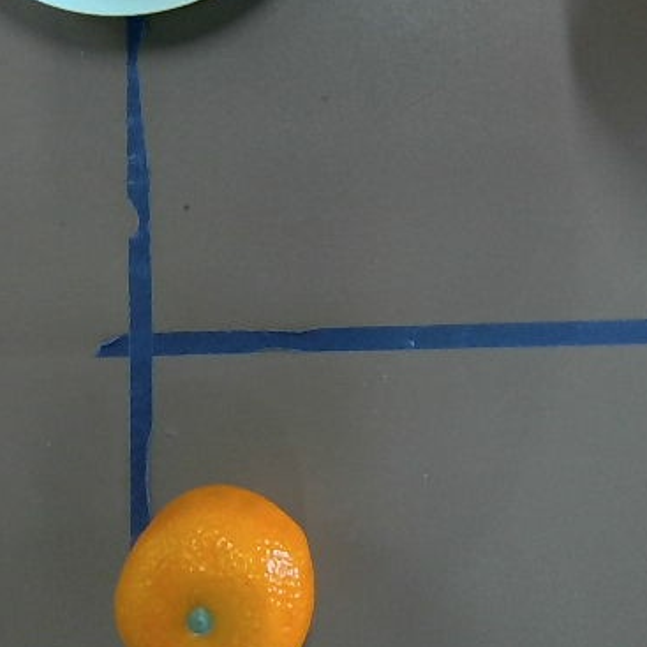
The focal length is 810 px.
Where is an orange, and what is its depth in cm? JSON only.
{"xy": [217, 577], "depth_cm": 28.3}
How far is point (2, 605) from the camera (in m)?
0.346
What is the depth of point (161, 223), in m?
0.351
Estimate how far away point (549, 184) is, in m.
0.337
